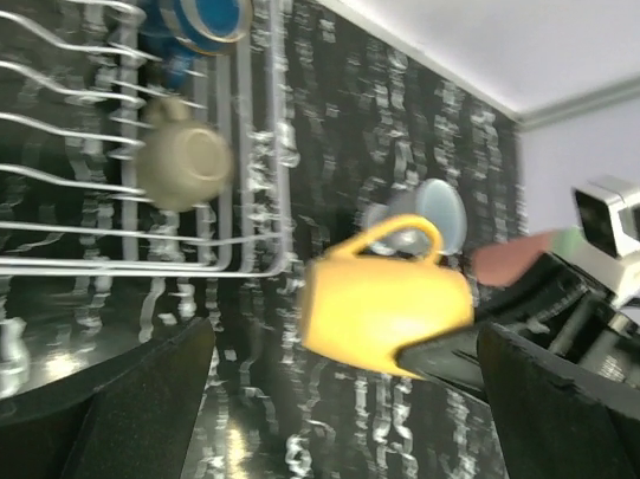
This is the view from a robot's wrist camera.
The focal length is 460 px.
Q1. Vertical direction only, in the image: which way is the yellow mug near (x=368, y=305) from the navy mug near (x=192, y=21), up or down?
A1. down

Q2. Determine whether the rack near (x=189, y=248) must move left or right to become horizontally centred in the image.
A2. right

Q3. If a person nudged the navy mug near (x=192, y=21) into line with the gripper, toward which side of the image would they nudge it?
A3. right

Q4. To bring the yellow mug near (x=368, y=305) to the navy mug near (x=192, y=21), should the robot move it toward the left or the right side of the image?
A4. left

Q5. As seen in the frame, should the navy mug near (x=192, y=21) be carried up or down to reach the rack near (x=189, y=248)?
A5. down

